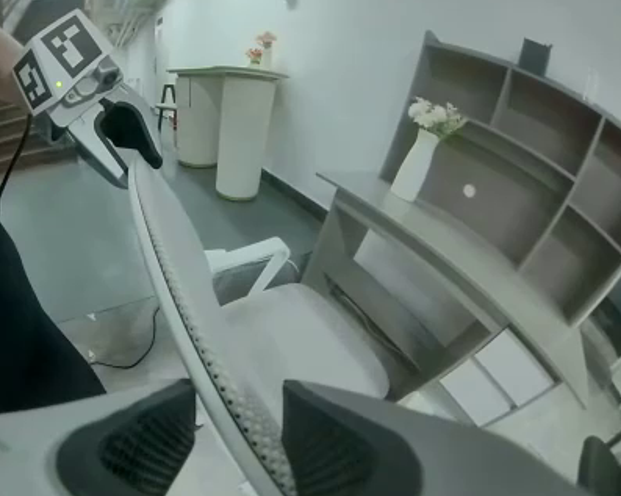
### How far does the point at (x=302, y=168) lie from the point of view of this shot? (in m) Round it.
1.55 meters.

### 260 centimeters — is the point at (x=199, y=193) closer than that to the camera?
Yes.

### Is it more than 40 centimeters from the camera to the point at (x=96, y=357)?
Yes.

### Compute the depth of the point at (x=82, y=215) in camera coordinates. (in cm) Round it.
91 centimeters.

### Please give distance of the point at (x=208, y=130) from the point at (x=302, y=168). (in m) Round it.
0.88 meters.

